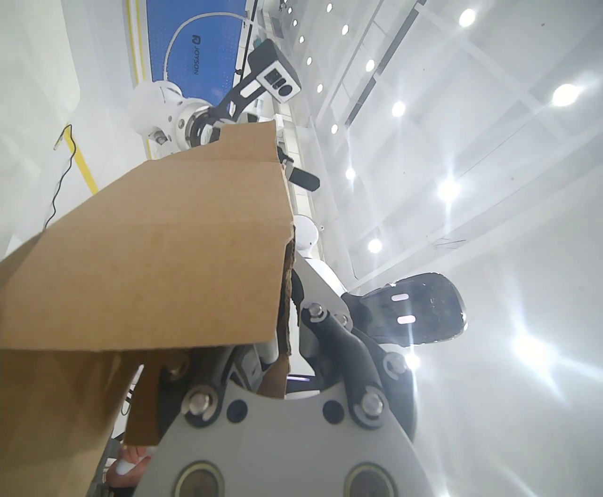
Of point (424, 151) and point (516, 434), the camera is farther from point (424, 151).
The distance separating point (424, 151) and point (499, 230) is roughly 1.8 m.
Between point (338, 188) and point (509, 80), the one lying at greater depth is point (338, 188).
